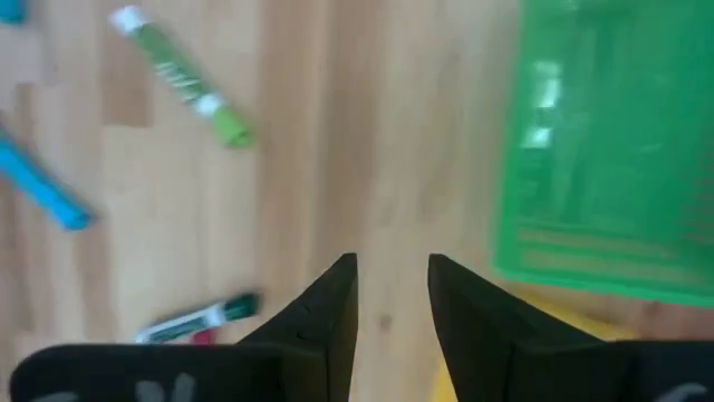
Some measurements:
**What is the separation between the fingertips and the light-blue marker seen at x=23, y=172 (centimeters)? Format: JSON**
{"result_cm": 34.5}

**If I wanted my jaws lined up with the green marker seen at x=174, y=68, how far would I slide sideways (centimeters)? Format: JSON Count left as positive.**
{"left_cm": 13.5}

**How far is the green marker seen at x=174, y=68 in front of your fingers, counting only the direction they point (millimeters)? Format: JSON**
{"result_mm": 163}

